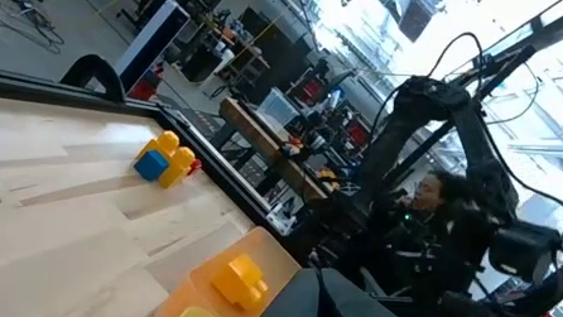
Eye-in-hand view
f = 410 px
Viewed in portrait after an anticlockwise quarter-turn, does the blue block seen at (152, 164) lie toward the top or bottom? bottom
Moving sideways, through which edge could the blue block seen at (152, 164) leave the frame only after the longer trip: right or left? right
